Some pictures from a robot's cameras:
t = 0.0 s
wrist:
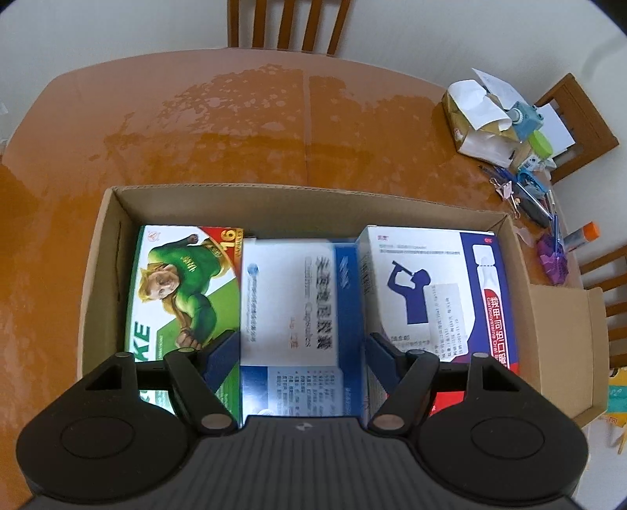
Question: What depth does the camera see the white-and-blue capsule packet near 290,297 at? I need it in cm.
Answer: 17.6 centimeters

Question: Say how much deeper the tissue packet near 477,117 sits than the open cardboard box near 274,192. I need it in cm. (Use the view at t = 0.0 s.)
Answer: 14.1 centimeters

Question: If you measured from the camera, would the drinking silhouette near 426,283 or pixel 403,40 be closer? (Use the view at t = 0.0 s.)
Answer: the drinking silhouette near 426,283

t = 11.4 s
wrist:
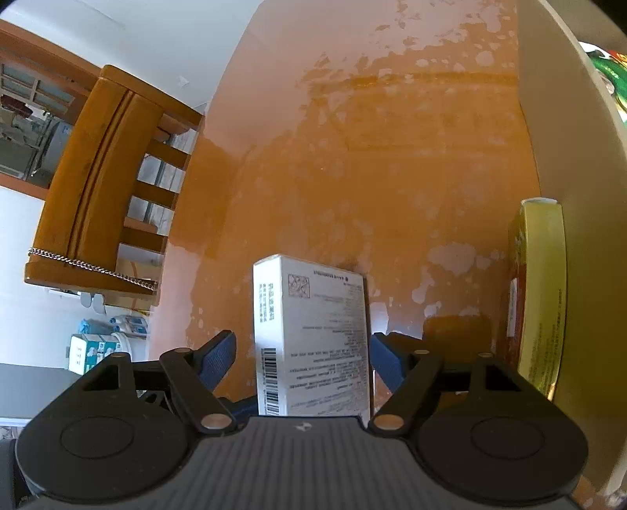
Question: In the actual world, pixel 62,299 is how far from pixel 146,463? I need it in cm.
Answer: 180.7 centimeters

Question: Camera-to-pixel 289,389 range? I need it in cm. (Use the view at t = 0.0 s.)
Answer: 15.8 centimeters

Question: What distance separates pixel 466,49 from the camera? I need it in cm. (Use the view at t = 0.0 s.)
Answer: 71.2 centimeters

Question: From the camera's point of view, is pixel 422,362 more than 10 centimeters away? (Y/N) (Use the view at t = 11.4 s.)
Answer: N

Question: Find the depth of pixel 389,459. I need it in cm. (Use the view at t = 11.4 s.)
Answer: 4.5 centimeters

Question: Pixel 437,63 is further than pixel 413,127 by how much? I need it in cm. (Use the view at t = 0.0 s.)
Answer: 45.2 centimeters

